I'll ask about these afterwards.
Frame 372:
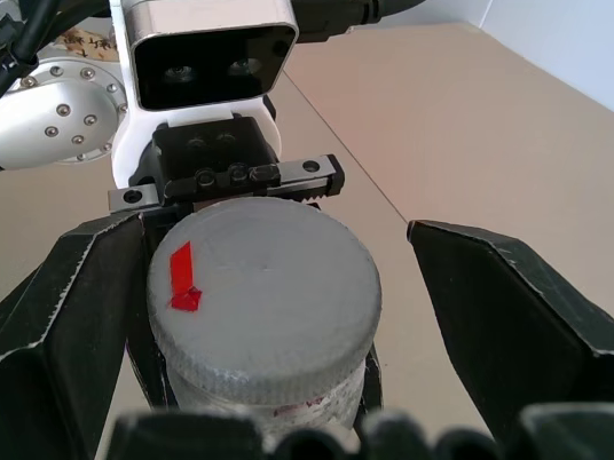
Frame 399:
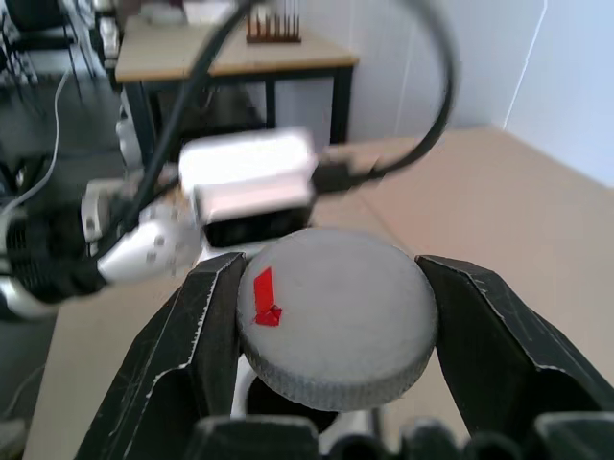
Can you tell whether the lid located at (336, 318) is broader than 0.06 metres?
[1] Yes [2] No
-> [2] No
